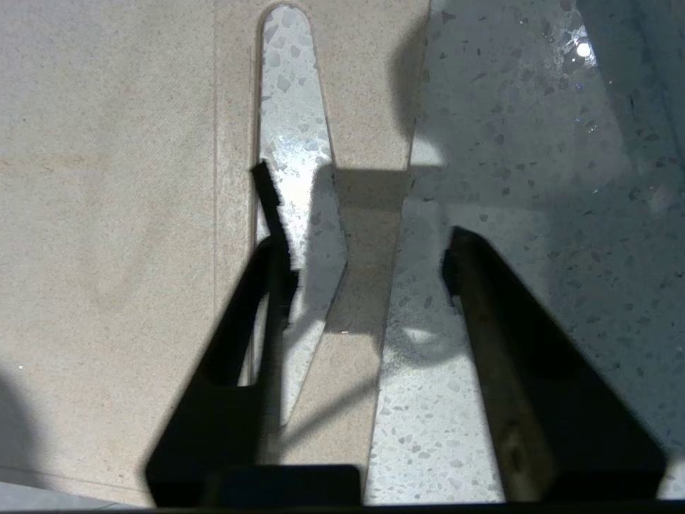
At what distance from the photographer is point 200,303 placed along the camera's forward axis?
0.511 ft

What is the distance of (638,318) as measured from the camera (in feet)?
0.467

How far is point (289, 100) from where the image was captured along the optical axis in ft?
0.434

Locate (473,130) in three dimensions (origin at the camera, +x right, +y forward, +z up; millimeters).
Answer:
(36, 130, 35)

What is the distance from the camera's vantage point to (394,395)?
0.158 m

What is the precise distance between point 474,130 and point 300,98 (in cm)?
5.0

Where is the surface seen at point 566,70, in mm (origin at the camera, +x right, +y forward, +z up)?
(59, 122, 49)

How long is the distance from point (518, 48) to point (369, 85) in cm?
4.0

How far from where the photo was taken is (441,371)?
0.152 m

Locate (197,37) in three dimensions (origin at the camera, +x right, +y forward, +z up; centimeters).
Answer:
(-4.1, 13.0, 6.2)

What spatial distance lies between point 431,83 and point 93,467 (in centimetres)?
19.4

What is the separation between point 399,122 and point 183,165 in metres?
0.067

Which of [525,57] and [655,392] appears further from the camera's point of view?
[655,392]

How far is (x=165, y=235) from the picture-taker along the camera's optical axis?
0.150 metres

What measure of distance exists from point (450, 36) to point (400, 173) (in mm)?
38

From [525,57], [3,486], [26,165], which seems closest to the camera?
[525,57]

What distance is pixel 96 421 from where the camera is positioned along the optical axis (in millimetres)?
178

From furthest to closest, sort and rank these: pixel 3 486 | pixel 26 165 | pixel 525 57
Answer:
pixel 3 486 → pixel 26 165 → pixel 525 57

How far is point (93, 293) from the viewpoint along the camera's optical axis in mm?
160

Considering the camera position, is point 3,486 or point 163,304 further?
point 3,486

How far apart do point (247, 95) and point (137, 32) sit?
0.121 ft

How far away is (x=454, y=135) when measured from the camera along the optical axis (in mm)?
131
